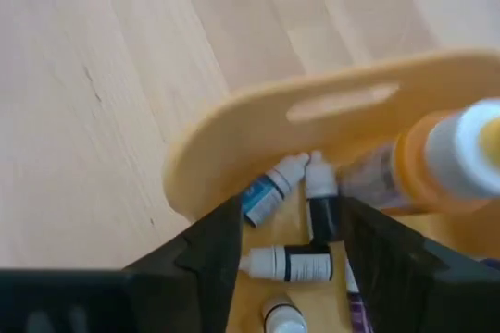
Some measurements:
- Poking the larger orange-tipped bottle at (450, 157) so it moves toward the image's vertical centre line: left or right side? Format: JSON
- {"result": "right"}
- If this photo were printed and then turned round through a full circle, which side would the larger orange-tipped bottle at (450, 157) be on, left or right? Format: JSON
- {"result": "right"}
